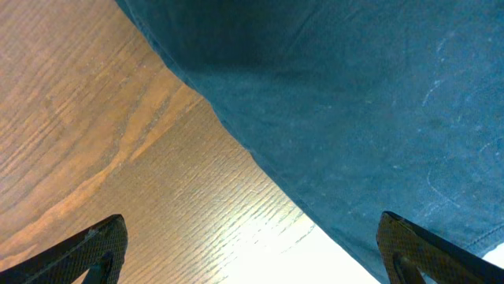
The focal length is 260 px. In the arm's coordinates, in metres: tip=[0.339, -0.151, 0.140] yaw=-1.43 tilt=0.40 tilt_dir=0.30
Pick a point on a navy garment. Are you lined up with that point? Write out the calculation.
Navy garment: at (350, 86)
Spot straight below the gripper: (260, 171)
Offset right in the picture ≈ 0.079 m
Offset up in the picture ≈ 0.079 m
Picture right, in the arm's axes = (cos(yaw), sin(yaw)) = (cos(-1.43), sin(-1.43)) = (0.140, -0.990)
Picture up, in the arm's axes = (-sin(yaw), cos(yaw)) = (0.990, 0.140)
Move = offset right × picture right + offset up × picture up = 0.079 × (0.140, -0.990) + 0.079 × (0.990, 0.140) = (0.089, -0.067) m
Target = tip + move = (0.339, -0.151) + (0.089, -0.067) = (0.428, -0.218) m
Distance to move = √(0.089² + (-0.067)²) = 0.111 m
Lined up (within 0.02 m)? 0.111 ≥ 0.02, so no
